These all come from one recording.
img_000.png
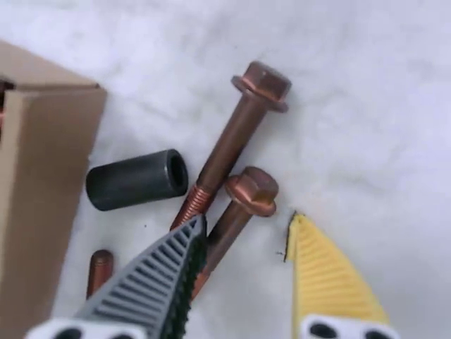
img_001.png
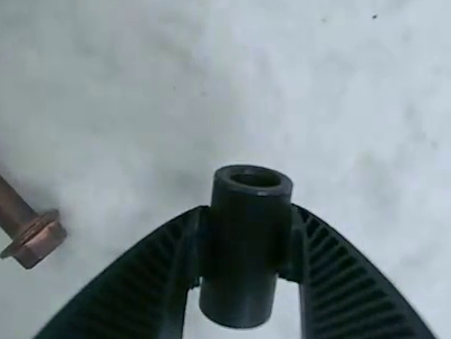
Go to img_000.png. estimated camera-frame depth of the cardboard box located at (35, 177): 10.7 centimetres
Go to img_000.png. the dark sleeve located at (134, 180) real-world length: 4.1 centimetres
